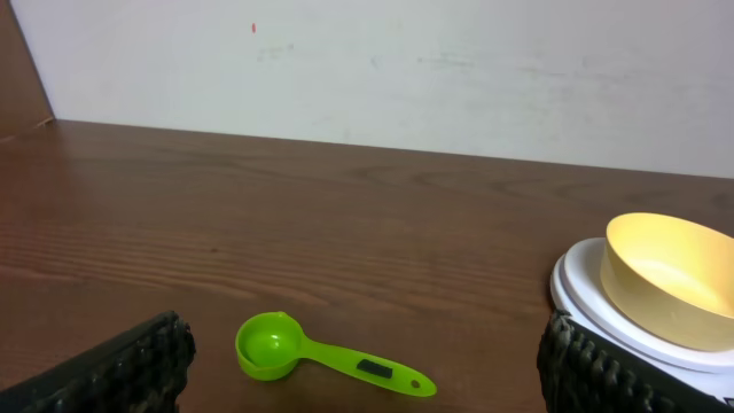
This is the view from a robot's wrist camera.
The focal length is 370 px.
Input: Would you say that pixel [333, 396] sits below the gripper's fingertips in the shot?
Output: yep
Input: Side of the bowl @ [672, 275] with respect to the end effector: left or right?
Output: right
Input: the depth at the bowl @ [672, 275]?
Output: 31.6 cm
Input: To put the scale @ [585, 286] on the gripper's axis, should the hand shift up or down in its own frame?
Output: down
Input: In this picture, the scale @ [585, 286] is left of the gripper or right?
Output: right
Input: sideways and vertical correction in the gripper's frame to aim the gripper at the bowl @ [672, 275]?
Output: right 26.0 cm / down 12.0 cm
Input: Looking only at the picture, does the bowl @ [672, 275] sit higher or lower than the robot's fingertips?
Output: higher
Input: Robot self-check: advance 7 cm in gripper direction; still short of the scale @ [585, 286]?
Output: yep
